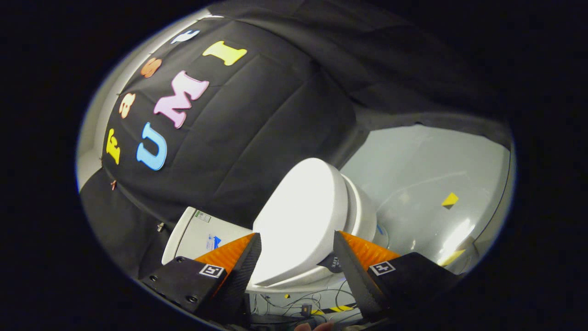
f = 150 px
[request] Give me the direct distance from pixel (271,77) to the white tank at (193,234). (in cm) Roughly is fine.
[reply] approx. 89 cm
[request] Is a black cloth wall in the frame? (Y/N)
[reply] Y
